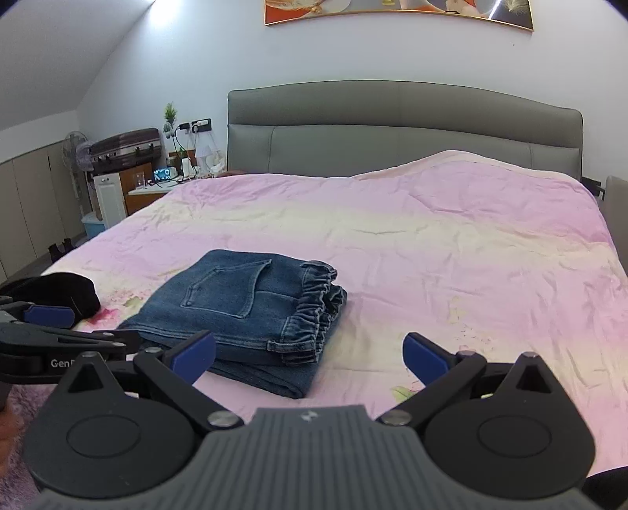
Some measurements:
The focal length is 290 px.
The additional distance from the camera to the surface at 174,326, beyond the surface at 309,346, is 0.054 m.
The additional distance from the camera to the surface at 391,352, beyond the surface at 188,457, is 0.355 m.
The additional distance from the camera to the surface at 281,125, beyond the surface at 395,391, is 1.063 m.
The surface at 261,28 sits 1.302 m from the camera.
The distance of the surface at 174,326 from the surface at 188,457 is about 0.397 m.
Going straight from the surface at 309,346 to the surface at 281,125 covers 1.345 m.
